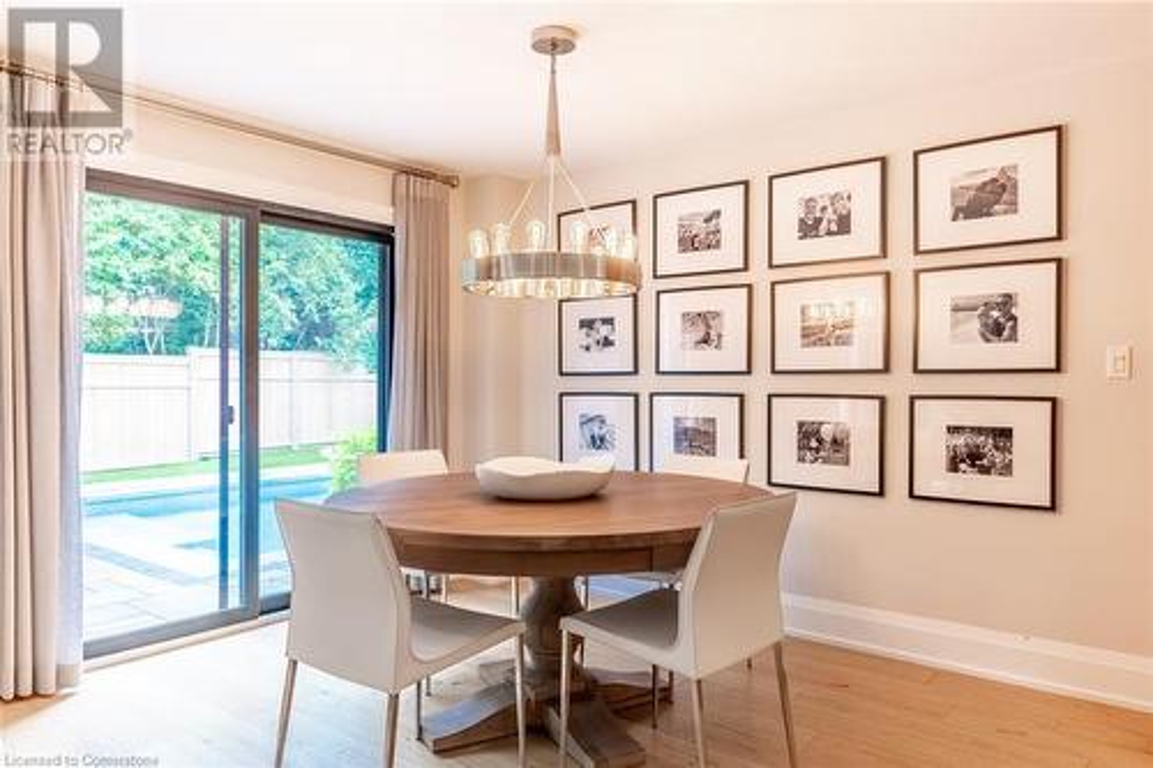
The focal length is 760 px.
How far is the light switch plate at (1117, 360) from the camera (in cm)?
278.1
